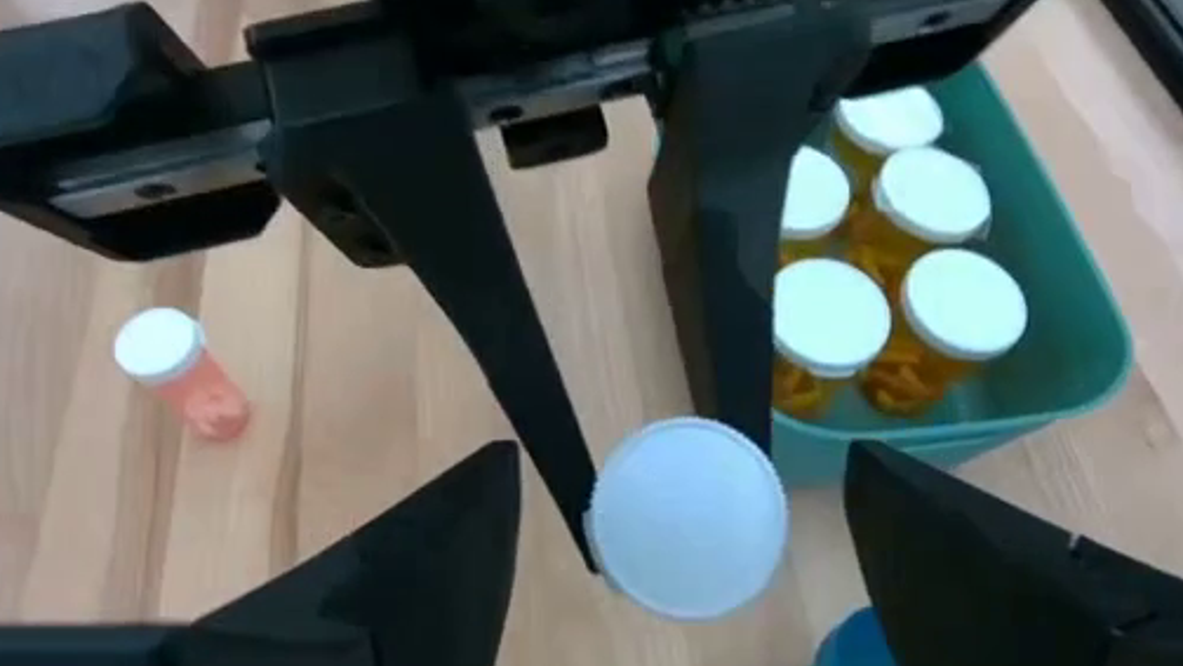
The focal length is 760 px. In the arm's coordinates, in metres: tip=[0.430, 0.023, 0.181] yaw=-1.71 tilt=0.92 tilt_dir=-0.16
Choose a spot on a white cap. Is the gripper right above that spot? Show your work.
White cap: at (687, 518)
Going straight down, the gripper lands at: (681, 466)
Offset right in the picture ≈ 0.000 m
Offset up in the picture ≈ -0.009 m
Picture right, in the arm's axes = (cos(yaw), sin(yaw)) = (cos(-1.71), sin(-1.71)) = (-0.139, -0.990)
Picture up, in the arm's axes = (-sin(yaw), cos(yaw)) = (0.990, -0.139)
Move = offset right × picture right + offset up × picture up = 0.000 × (-0.139, -0.990) + (-0.009) × (0.990, -0.139) = (-0.009, 0.001) m
Goal = tip + move = (0.430, 0.023) + (-0.009, 0.001) = (0.421, 0.024) m
Distance to move = √((-0.009)² + 0.001²) = 0.009 m
Lined up (within 0.02 m)? 0.009 < 0.02, so yes
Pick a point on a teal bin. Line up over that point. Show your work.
Teal bin: at (1040, 300)
Going straight down, the gripper lands at: (681, 466)
Offset right in the picture ≈ 0.161 m
Offset up in the picture ≈ 0.127 m
Picture right, in the arm's axes = (cos(yaw), sin(yaw)) = (cos(-1.71), sin(-1.71)) = (-0.139, -0.990)
Picture up, in the arm's axes = (-sin(yaw), cos(yaw)) = (0.990, -0.139)
Move = offset right × picture right + offset up × picture up = 0.161 × (-0.139, -0.990) + 0.127 × (0.990, -0.139) = (0.103, -0.177) m
Goal = tip + move = (0.430, 0.023) + (0.103, -0.177) = (0.533, -0.154) m
Distance to move = √(0.103² + (-0.177)²) = 0.205 m
Lined up before moving (within 0.02 m)? 0.205 ≥ 0.02, so no
